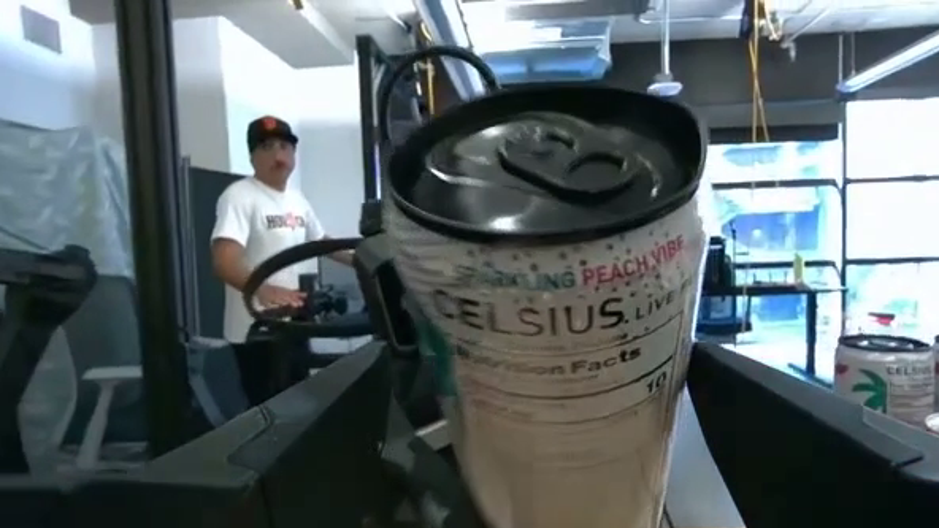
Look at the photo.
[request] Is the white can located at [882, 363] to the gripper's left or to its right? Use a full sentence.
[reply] To center on the white can located at [882, 363], the arm must translate right.
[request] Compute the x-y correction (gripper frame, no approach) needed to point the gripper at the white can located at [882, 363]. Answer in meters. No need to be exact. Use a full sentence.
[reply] To line the gripper up with the white can located at [882, 363] in its own frame, it should move 0.24 m to the right and 0.11 m down.
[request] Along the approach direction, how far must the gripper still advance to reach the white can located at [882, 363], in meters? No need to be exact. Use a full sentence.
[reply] The along-axis distance from the fingertips to the white can located at [882, 363] works out to 0.20 m.
